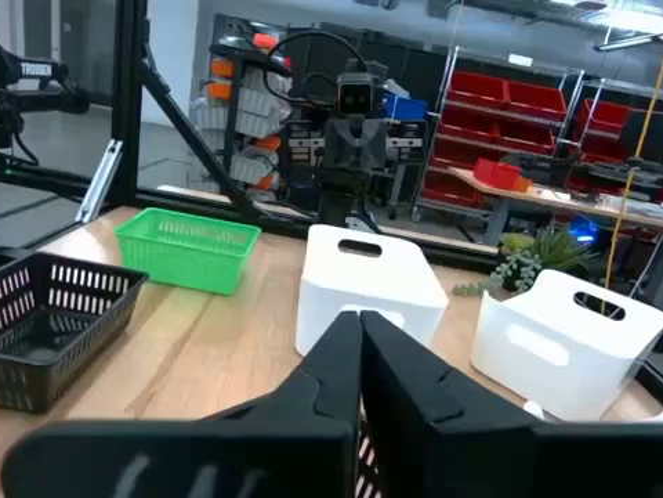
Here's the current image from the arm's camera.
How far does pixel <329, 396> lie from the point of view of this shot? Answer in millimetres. 64
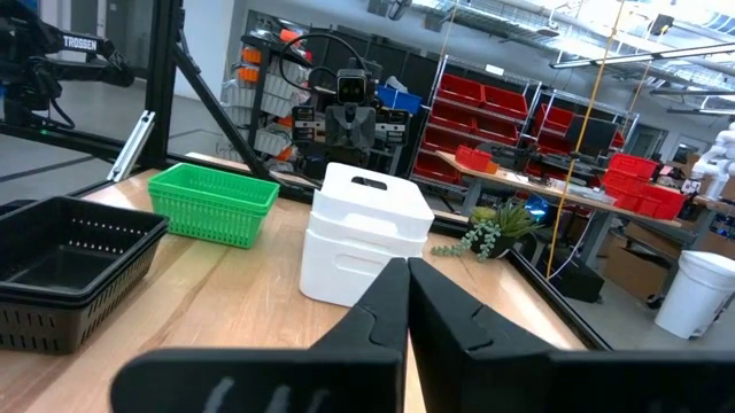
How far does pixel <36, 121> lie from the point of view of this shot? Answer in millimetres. 680
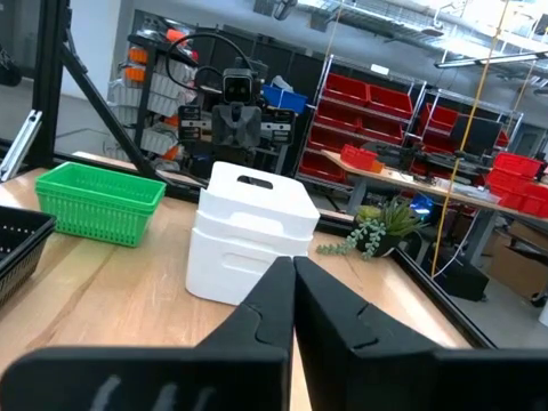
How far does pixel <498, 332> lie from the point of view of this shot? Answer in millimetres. 2308
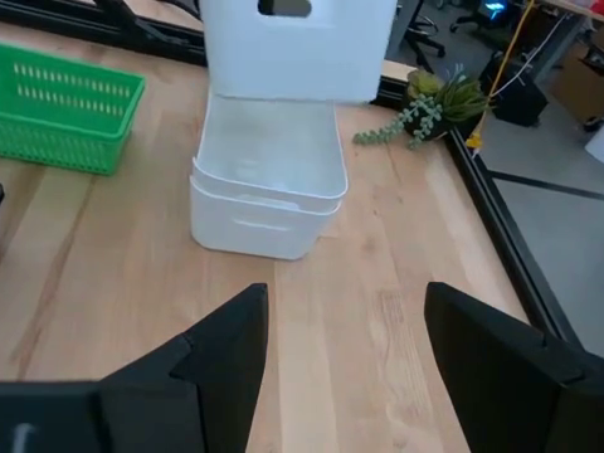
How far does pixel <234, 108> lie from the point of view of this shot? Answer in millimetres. 460
